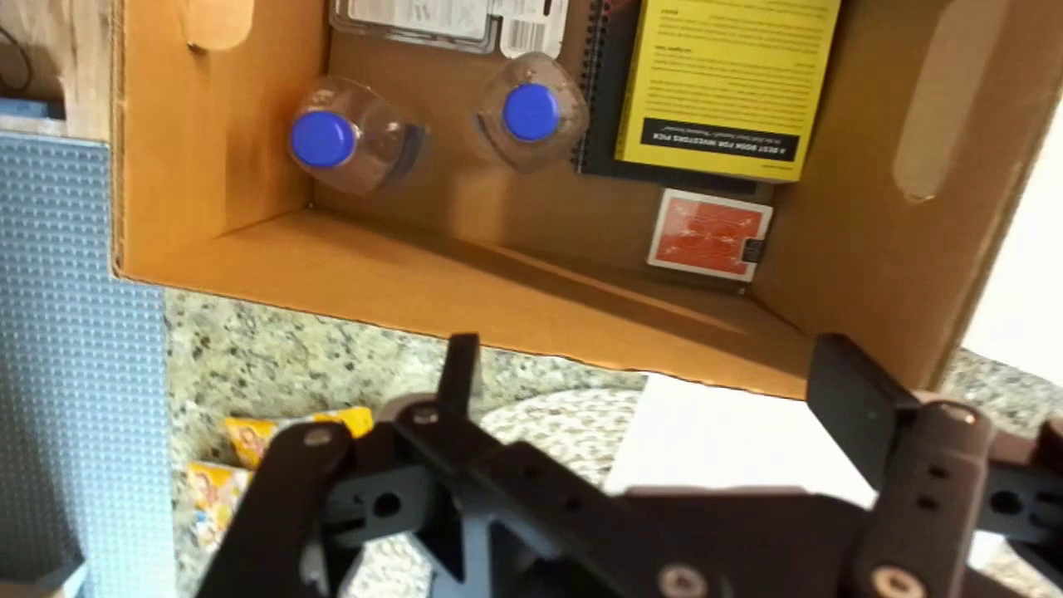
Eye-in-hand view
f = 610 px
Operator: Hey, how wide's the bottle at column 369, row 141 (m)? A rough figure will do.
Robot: 0.08 m
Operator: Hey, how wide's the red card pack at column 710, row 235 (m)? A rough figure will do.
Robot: 0.07 m
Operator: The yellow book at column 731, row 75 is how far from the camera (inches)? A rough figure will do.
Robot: 18 in
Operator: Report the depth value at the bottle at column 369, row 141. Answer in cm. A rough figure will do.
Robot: 36 cm
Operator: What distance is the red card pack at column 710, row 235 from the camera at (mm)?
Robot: 514 mm
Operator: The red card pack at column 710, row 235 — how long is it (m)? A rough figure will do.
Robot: 0.09 m
